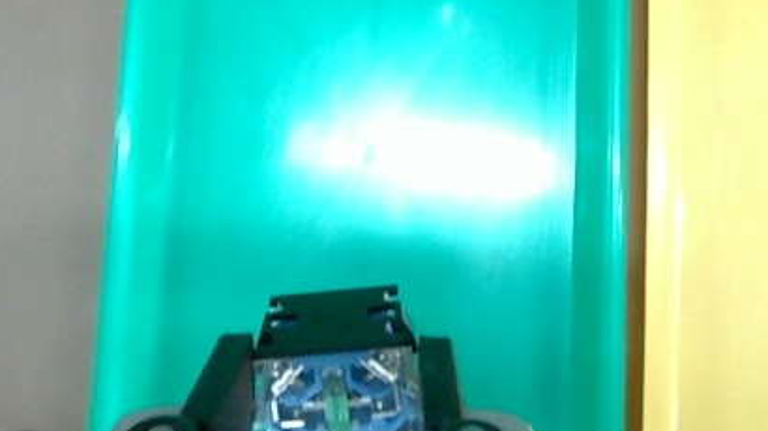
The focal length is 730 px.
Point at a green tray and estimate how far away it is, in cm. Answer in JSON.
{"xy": [375, 87], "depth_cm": 37.8}
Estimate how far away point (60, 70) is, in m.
0.39
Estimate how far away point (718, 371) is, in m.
0.35
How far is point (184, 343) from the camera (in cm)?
36.7
